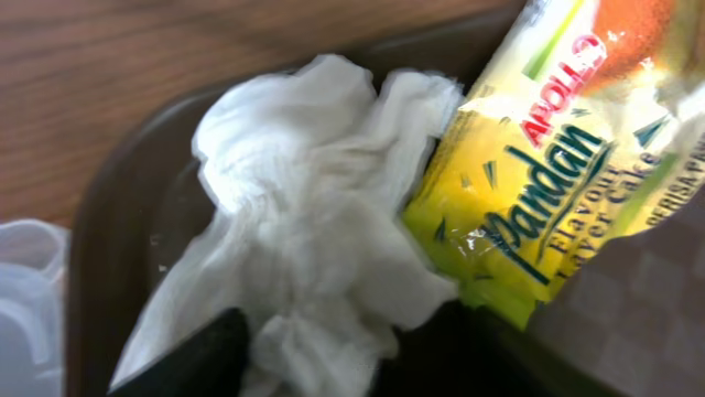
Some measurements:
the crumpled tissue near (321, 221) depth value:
9 cm
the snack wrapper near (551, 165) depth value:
9 cm
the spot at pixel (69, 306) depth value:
11 cm
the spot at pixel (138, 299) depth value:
11 cm
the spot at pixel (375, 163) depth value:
9 cm
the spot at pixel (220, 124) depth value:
10 cm
